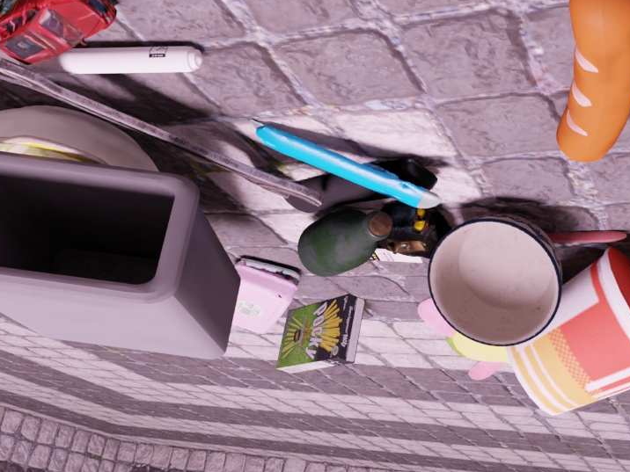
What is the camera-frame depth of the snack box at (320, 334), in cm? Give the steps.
Edge pixels: (283, 333), (359, 333)
Physical size parallel to the image plane ≈ 9.7 cm
Apparent size = 359 − 283 = 76 px
Focal length ≈ 810 px
Depth = focal length × physical size / apparent size = 810 × 9.7 / 76 = 103.4 cm
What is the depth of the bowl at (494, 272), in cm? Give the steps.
Edge pixels: (427, 280), (562, 280)
Physical size parallel to the image plane ≈ 11.8 cm
Apparent size = 562 − 427 = 135 px
Depth = focal length × physical size / apparent size = 810 × 11.8 / 135 = 70.8 cm
